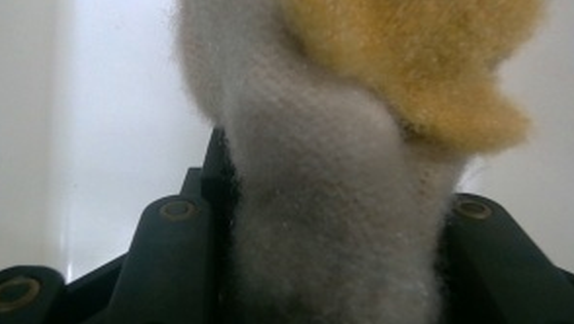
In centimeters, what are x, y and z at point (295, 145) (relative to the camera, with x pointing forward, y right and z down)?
(6.4, 0.1, -0.3)

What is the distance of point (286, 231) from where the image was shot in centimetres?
6.9

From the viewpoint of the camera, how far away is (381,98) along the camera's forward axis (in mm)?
65

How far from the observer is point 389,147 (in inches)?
2.55

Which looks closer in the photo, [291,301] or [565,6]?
[291,301]

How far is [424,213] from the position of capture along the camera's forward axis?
69 millimetres

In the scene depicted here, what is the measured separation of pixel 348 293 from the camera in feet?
0.217

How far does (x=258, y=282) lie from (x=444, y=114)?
4.0 centimetres

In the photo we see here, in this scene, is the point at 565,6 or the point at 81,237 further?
the point at 565,6

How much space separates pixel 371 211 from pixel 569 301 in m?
0.029

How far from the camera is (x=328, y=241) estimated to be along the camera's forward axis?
66 mm

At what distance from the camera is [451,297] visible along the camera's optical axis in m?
0.071

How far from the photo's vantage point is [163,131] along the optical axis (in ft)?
0.576

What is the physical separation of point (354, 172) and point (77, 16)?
0.495 ft

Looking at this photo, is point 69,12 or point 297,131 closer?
point 297,131

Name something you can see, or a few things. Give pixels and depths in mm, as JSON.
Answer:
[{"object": "plush toy", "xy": [327, 211], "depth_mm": 66}]

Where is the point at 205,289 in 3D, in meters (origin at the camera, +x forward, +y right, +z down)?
(0.061, -0.012, 0.018)

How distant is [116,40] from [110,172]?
0.055m
